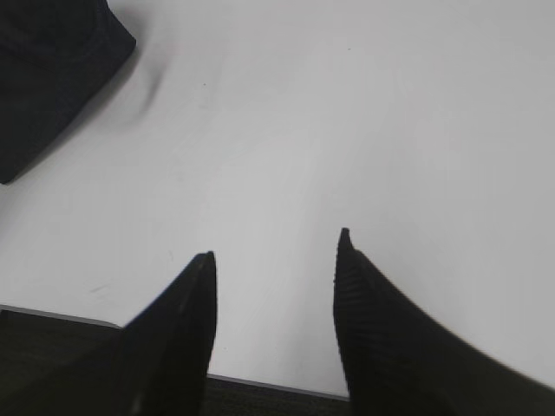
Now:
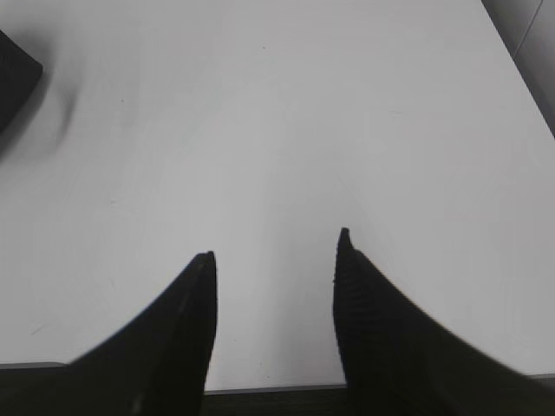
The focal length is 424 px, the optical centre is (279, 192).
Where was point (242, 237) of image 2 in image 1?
[299, 235]
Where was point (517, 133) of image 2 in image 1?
out of view
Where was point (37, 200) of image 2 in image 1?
[113, 167]
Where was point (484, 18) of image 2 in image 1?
out of view
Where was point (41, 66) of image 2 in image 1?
[134, 40]
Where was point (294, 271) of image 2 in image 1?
hidden
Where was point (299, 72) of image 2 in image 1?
[380, 79]
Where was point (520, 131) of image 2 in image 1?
out of view
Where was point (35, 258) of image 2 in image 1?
[104, 221]
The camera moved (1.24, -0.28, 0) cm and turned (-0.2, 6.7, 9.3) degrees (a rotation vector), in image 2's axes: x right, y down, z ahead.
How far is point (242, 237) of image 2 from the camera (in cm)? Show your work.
Same point in image 1: (299, 235)
Lens distortion: small
Corrected for the turn = (299, 235) rotated by (0.2, -6.7, -9.3) degrees = (256, 234)
Parallax in x = 256 - 242 = 14 px
Pixels from centre = 256 - 279 = -23 px
Depth = (focal length * move right - pixels from centre * move ahead) / parallax = (424 * 1.24 - (-23) * 0) / 14 = (525.76 - 0) / 14 = 525.76 / 14 = 37.6 cm
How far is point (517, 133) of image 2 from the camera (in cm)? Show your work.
Same point in image 1: out of view, so can't triangulate
Estimated depth: about 42.6 cm
